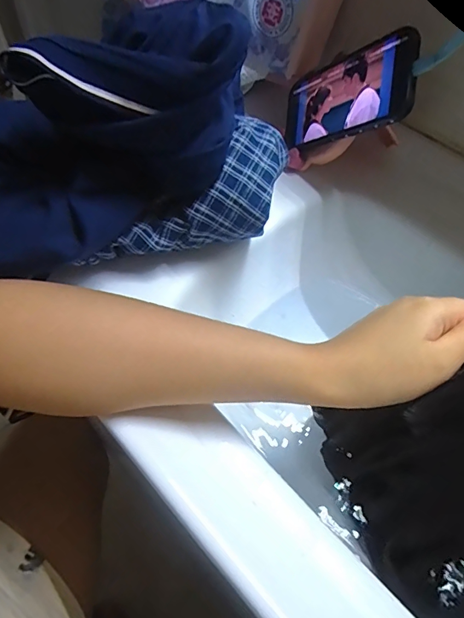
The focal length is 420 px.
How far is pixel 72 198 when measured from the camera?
30.1 cm

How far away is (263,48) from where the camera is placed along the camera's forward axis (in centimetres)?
43.4

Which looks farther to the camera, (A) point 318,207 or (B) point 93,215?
(A) point 318,207

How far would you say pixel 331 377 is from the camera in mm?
248

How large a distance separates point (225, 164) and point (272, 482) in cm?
22.8

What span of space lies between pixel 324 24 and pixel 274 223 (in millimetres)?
226

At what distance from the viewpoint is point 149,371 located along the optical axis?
25.2cm

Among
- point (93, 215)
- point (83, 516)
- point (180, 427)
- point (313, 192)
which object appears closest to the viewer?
point (180, 427)

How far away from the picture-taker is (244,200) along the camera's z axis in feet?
1.07

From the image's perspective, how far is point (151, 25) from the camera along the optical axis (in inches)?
11.11

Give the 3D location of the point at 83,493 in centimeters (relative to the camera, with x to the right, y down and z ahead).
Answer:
(-23.4, 29.2, 66.2)

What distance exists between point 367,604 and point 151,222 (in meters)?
0.29

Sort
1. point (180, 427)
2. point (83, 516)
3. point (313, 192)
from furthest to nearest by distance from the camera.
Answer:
point (83, 516) → point (313, 192) → point (180, 427)

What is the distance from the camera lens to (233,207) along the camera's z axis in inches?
12.87

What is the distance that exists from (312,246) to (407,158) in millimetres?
143

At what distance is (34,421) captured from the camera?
62.4 centimetres

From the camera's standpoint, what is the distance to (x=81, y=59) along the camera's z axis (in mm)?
250

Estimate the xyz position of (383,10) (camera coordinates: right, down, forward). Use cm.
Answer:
(16.8, -32.9, 46.2)

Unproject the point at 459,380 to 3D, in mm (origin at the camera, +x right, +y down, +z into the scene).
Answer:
(160, 51, 294)

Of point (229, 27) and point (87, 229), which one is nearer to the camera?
point (229, 27)

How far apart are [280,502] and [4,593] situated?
36.4 centimetres

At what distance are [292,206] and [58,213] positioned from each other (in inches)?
9.08
